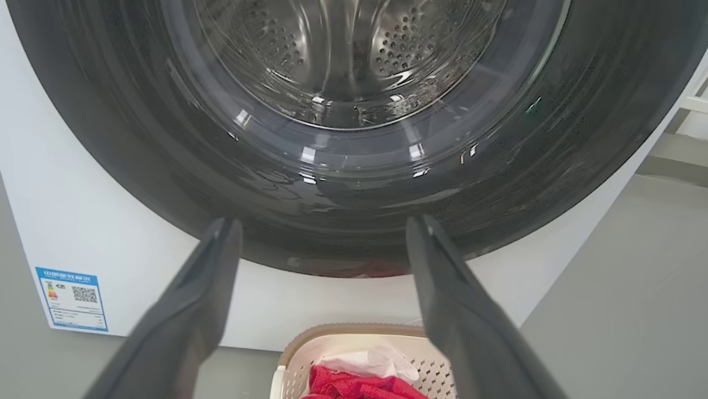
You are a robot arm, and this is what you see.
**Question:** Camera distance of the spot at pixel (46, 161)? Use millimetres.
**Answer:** 338

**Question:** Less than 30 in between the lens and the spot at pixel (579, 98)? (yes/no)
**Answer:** Yes

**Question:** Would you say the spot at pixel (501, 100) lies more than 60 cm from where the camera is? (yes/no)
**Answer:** No

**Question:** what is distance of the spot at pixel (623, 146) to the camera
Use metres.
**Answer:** 0.345

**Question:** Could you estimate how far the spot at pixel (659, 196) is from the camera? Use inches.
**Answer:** 53.9

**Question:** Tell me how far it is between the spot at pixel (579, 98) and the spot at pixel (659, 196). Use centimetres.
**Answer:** 127.8

